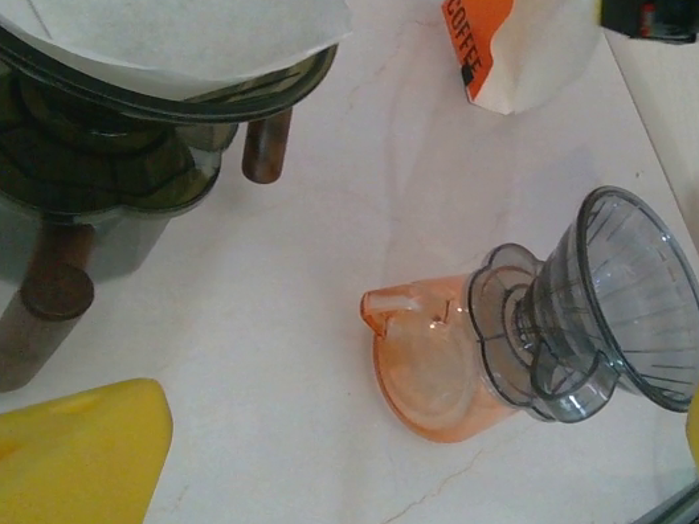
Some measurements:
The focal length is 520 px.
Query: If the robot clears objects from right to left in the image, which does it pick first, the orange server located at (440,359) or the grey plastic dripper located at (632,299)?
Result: The grey plastic dripper
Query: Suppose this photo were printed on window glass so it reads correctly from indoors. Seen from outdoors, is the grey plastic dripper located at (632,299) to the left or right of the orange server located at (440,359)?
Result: Left
